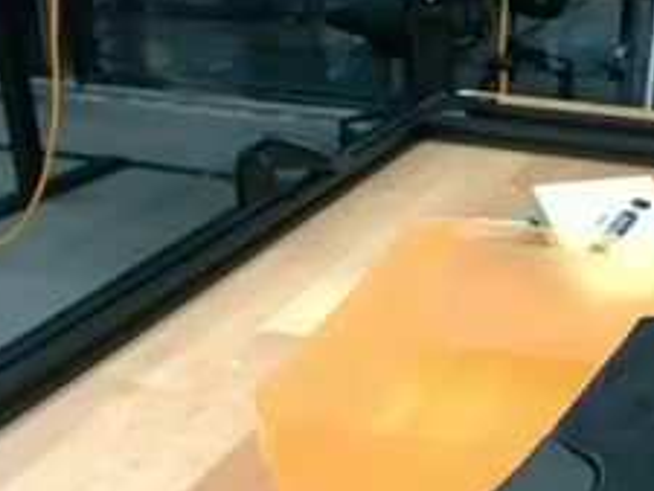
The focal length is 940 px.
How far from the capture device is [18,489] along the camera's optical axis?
40.5 centimetres

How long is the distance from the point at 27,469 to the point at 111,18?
12.696ft

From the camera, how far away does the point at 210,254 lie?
1.925 feet

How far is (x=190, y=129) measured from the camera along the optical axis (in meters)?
3.710

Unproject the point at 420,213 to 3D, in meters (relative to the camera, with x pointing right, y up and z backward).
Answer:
(0.066, 0.022, -0.659)

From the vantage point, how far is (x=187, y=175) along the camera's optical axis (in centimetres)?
335.5

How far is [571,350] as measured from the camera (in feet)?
1.514

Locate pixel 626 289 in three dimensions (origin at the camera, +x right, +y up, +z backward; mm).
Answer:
(144, -22, -441)

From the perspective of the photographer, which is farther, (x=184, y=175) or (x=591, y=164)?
(x=184, y=175)

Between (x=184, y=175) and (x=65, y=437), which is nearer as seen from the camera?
(x=65, y=437)

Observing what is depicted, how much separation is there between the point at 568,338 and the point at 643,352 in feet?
1.259

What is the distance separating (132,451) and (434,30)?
867mm

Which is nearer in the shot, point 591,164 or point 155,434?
point 155,434

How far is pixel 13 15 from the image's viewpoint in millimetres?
2700

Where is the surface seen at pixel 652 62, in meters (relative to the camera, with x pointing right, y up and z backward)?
(0.364, 0.207, -1.009)

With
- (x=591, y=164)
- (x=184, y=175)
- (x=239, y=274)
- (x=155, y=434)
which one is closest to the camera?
(x=155, y=434)

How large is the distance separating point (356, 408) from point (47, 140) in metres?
3.043

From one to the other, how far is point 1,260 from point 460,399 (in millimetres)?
2524

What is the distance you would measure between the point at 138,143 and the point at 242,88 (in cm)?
53.5

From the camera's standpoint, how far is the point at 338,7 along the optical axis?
6.729 feet

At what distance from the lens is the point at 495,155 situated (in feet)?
2.534

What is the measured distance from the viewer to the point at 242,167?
71.8cm

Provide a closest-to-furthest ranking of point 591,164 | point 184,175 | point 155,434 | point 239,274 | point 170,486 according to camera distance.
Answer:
point 170,486, point 155,434, point 239,274, point 591,164, point 184,175
